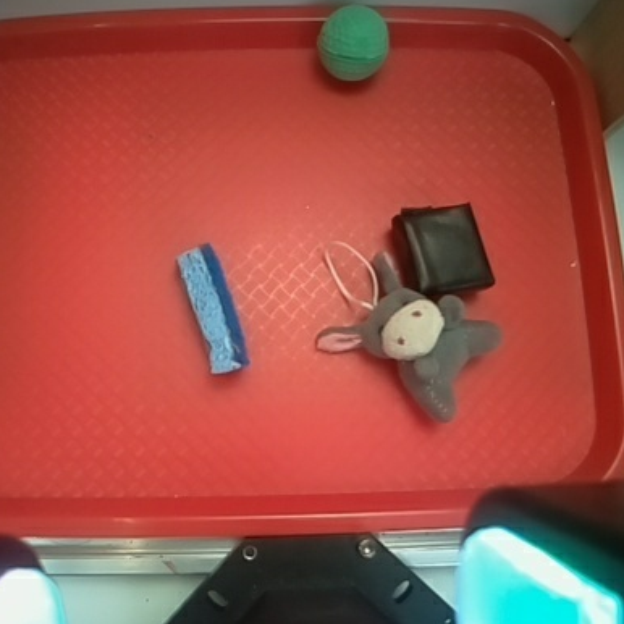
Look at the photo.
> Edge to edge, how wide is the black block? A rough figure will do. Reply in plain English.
The estimated width of the black block is 41 millimeters.
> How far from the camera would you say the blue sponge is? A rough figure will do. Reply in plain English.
The camera is separated from the blue sponge by 272 millimeters.
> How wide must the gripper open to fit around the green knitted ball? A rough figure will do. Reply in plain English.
For the green knitted ball, the width is 40 millimeters.
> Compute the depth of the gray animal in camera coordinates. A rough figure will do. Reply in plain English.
Seen from the camera, the gray animal lies at a depth of 258 millimeters.
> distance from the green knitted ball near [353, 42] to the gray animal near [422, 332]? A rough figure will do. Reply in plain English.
The actual distance between the green knitted ball and the gray animal is close to 166 millimeters.
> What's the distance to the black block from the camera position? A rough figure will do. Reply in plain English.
Looking through the camera, the black block is about 274 millimeters away.
